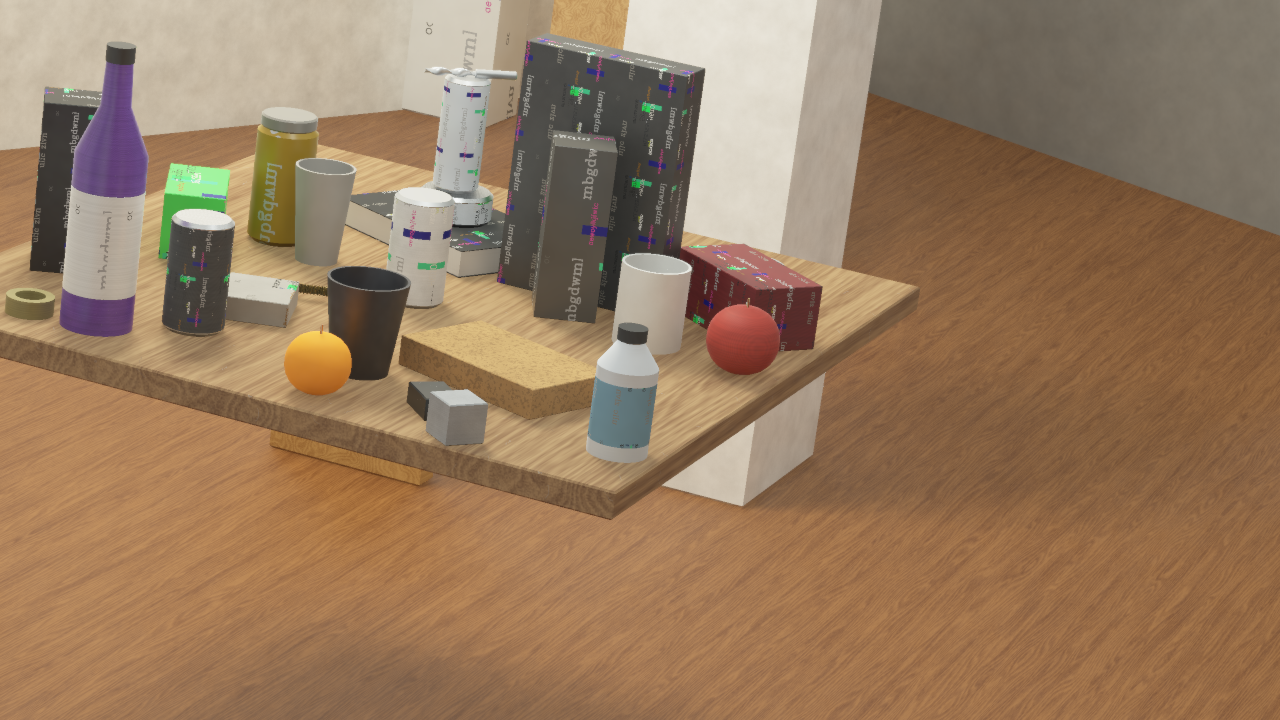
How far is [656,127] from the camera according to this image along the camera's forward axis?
4.21 m

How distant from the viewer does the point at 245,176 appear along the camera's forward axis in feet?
15.14

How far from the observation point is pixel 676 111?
13.751 feet

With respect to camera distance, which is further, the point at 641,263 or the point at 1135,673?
the point at 1135,673

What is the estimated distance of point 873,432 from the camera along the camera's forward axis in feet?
19.48

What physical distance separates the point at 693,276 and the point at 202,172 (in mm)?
569

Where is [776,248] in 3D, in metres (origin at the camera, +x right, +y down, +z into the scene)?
(0.193, -0.158, 5.402)

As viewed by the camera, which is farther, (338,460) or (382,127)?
(382,127)

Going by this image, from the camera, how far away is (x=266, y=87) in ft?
23.71

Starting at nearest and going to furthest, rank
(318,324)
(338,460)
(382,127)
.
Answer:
(318,324), (338,460), (382,127)

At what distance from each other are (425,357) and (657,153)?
41.4cm

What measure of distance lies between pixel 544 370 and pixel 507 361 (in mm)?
42

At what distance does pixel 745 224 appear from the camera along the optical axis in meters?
5.41

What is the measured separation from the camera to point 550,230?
4.19 m

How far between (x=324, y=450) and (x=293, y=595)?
0.53m

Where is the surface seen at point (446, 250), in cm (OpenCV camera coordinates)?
(-21.2, -12.0, 418.4)

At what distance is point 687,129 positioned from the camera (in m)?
4.22
